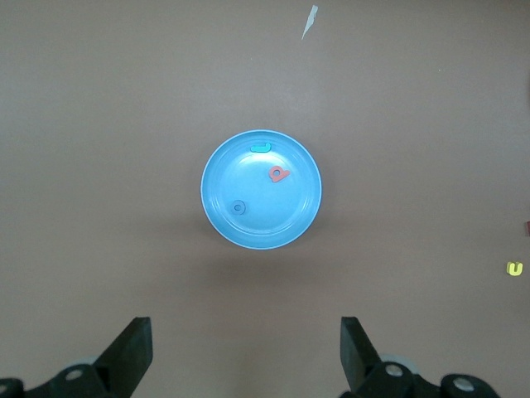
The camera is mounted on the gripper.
(1) What lateral offset do the fingertips have to make up to be aligned with the blue plate at 281,207, in inches?
Solution: right: 1.3
(2) Along the line the hand is pointing, how far ahead of the fingertips does the blue plate at 281,207 lie, in inches? Just the number.
Solution: 15.2
(3) How far is the blue plate at 281,207 displaced vertically from the end effector's aim, in the end effector frame, in inches?
Solution: up: 0.8
